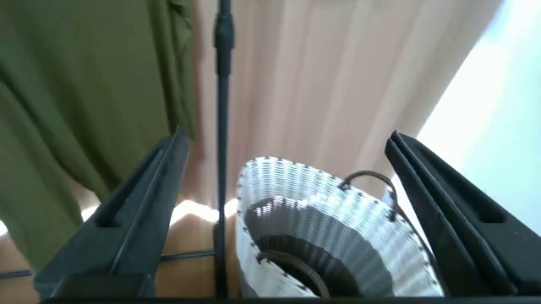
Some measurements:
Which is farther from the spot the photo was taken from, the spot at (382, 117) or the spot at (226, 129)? the spot at (382, 117)
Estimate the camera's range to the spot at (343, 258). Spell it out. seventy-nine centimetres
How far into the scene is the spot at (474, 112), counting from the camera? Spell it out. eighty-three centimetres
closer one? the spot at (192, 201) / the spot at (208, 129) the spot at (208, 129)
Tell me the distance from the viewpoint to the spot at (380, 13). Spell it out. seventy-six centimetres
